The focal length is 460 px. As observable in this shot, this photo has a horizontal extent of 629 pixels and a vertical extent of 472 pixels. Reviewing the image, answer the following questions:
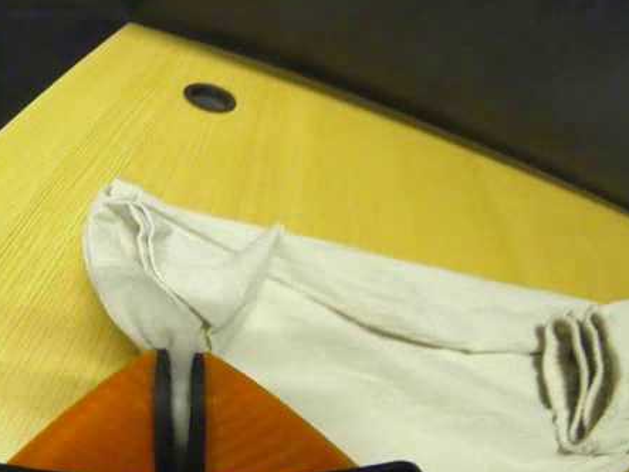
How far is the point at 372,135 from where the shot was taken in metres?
0.469

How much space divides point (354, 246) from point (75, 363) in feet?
0.696

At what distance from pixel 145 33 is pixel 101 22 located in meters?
0.054

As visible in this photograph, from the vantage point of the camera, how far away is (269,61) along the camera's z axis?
0.475 meters

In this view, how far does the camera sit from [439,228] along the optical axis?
40.0 cm

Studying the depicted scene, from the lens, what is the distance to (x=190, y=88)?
1.309 ft

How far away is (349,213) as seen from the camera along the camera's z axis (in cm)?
36.3

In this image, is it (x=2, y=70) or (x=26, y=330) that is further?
(x=2, y=70)

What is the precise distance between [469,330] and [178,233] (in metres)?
0.203

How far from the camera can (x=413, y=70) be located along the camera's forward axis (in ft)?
1.559

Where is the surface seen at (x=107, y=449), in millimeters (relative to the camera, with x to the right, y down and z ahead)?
(-42, 58, 86)

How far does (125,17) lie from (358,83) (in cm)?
28.2

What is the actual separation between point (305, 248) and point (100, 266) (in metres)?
0.127

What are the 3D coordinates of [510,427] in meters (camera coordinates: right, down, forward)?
(0.131, 0.137, 0.244)

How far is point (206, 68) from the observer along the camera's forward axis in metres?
0.436

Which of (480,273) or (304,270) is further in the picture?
(480,273)

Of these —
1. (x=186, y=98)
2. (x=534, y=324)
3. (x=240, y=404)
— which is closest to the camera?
(x=240, y=404)

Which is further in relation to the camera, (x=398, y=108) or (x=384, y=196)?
(x=398, y=108)

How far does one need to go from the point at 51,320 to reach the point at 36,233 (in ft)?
0.216

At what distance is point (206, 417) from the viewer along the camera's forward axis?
110mm

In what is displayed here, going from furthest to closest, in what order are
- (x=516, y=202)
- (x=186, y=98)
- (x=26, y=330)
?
1. (x=516, y=202)
2. (x=186, y=98)
3. (x=26, y=330)

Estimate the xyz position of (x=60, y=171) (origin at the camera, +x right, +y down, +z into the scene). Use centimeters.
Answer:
(-16.8, -4.6, 26.5)

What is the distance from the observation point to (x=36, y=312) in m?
0.191
